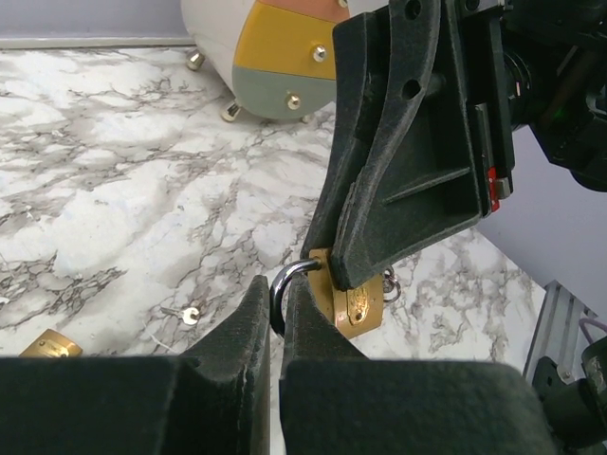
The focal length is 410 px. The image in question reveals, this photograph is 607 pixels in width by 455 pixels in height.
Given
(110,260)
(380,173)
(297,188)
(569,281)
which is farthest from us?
(569,281)

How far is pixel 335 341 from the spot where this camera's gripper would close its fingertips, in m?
0.064

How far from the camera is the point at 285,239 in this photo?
48.8 cm

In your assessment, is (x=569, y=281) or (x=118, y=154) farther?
(x=569, y=281)

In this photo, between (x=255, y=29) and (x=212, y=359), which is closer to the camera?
(x=212, y=359)

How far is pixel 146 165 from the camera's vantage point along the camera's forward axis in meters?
0.463

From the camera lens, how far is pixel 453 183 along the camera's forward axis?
18.0 cm

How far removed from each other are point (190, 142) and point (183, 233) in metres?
0.154

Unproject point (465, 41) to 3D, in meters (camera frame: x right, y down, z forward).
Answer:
(0.068, -0.079, 0.173)

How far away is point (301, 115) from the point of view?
64.2 cm

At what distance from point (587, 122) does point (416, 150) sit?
0.398 ft

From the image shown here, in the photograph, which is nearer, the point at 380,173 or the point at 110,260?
the point at 380,173

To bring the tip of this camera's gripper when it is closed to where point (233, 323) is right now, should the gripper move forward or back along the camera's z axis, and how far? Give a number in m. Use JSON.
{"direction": "back", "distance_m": 0.052}

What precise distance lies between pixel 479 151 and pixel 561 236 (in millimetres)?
630

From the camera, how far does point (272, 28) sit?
1.614 feet

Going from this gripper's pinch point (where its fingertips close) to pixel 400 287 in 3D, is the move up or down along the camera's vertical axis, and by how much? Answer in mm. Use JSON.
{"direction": "down", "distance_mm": 57}

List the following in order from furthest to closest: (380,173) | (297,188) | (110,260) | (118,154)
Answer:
(297,188) > (118,154) > (110,260) > (380,173)

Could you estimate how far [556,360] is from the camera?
575 millimetres

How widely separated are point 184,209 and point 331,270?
12.92 inches

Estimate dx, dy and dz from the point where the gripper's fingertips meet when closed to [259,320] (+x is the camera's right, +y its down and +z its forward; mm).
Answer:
(-4, 2, -51)

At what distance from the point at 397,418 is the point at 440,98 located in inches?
6.47

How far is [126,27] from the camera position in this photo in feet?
2.038

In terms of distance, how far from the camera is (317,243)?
0.160 m

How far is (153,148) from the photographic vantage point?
48.6 cm

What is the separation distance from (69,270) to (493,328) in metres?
0.518

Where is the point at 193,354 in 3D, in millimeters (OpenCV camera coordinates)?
(-21, 24, 77)

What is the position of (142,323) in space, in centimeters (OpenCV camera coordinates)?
(-13.4, 8.0, 34.1)
